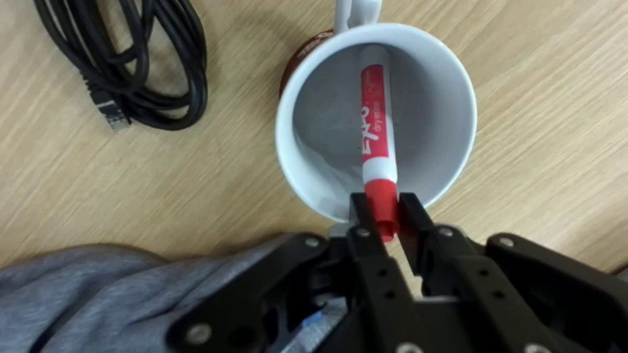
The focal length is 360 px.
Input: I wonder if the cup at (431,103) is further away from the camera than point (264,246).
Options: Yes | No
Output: No
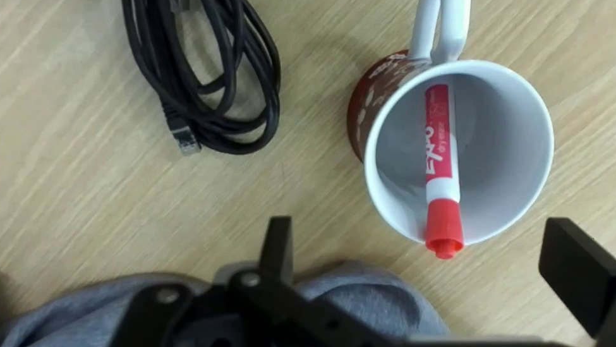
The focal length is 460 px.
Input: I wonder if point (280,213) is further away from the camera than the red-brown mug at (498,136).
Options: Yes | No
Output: Yes
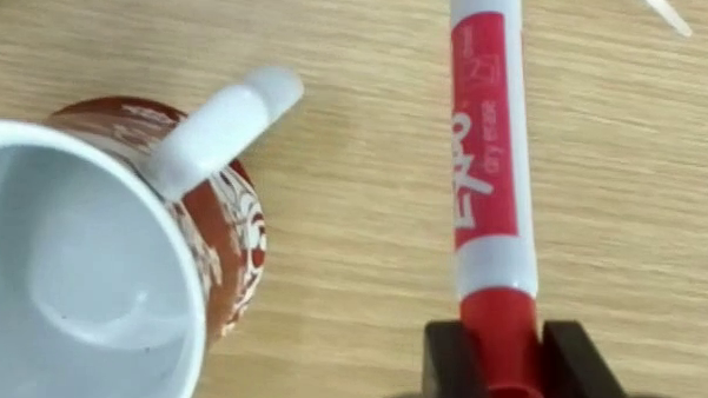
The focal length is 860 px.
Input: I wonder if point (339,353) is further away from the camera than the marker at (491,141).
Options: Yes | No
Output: Yes
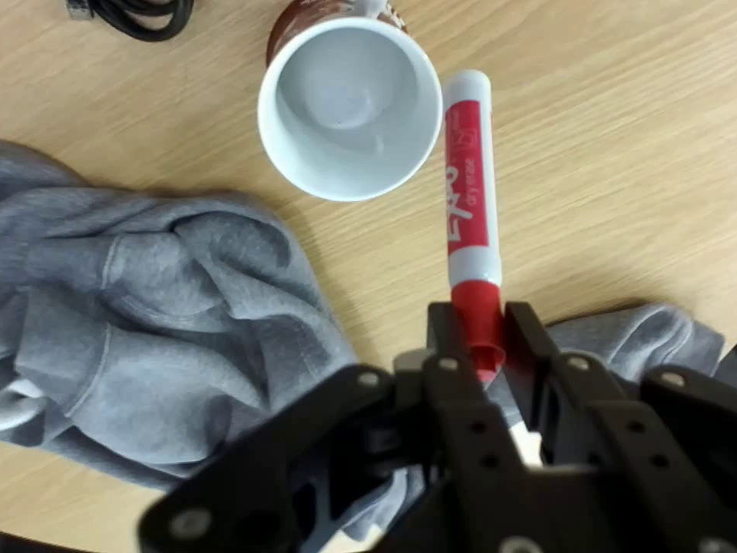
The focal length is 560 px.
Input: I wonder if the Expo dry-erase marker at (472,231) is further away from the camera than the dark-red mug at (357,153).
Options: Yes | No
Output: No
